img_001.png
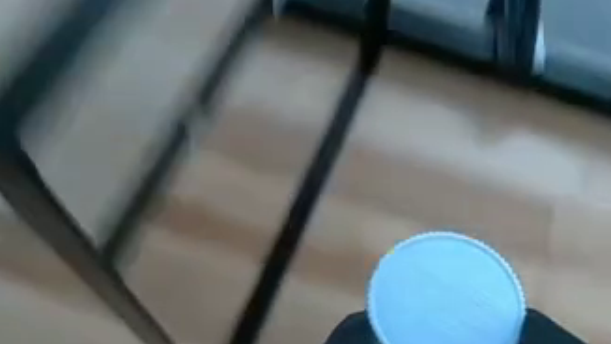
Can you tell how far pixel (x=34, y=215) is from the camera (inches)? Approx. 4.0 in
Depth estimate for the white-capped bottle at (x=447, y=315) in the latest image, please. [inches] Approx. 3.6 in
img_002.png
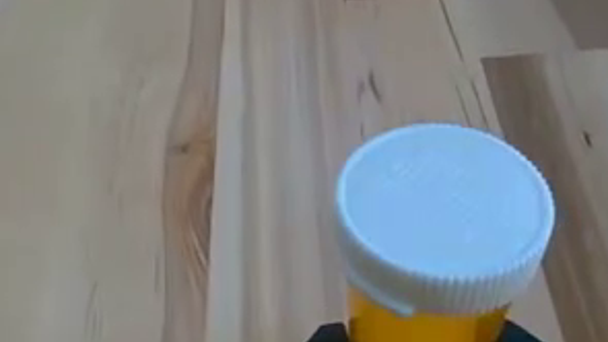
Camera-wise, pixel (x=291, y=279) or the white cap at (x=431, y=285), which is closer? The white cap at (x=431, y=285)
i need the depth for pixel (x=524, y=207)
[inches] Approx. 3.0 in
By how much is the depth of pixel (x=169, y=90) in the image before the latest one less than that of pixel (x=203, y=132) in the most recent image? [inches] 3.2 in
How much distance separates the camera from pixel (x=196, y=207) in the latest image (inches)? Approx. 7.6 in
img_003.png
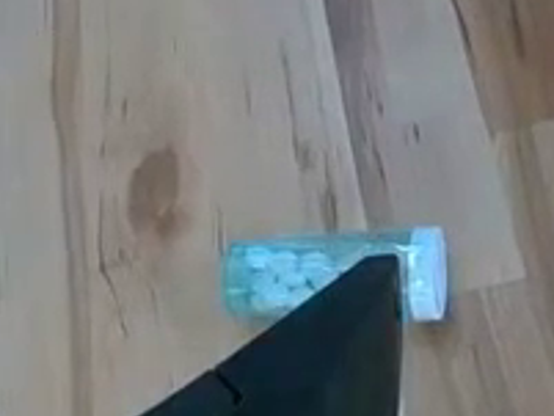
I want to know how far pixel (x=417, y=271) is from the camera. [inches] Approx. 10.0 in
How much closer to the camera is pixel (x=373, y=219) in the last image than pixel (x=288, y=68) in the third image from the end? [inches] 2.0 in
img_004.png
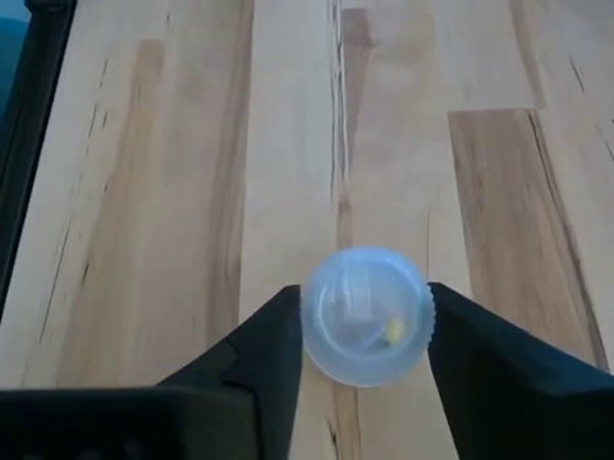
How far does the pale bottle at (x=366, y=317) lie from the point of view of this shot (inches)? Approx. 3.7 in
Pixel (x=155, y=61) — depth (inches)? Approx. 8.0 in
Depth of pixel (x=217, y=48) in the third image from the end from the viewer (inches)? Approx. 9.4 in
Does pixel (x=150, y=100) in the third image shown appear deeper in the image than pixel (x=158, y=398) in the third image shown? Yes
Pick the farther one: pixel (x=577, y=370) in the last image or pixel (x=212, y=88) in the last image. Pixel (x=212, y=88) in the last image
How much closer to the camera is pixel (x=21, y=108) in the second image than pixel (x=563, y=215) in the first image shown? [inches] 2.2 in
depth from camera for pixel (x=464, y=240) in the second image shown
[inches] Approx. 2.9 in
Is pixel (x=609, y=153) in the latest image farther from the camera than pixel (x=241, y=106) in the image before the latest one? No
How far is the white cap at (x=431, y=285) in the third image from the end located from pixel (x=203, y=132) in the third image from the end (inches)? Approx. 5.9 in
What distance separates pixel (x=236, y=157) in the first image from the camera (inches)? Approx. 11.8 in
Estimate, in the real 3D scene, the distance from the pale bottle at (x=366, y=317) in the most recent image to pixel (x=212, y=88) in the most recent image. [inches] Approx. 5.7 in
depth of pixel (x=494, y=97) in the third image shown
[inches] Approx. 11.3 in
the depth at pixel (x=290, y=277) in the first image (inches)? Approx. 10.5 in
